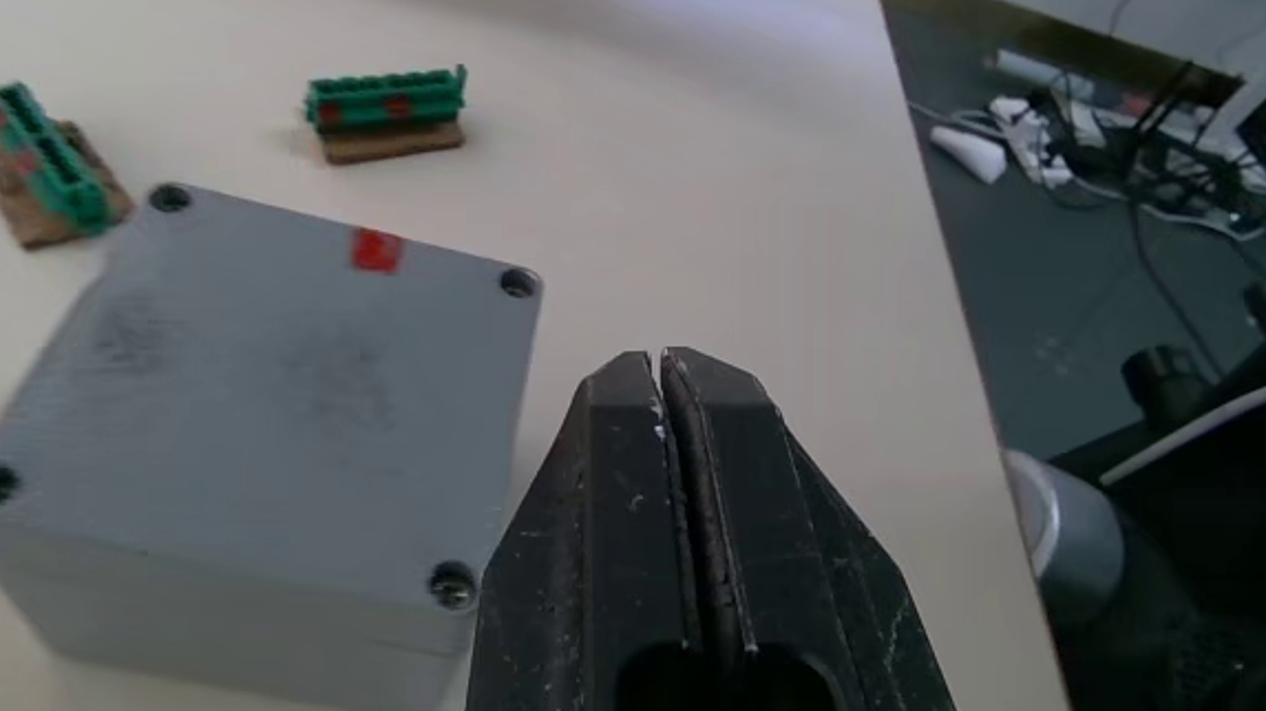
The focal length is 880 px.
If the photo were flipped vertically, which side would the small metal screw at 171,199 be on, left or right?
left
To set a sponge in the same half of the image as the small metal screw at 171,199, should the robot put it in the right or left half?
left
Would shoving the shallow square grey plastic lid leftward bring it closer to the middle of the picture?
no
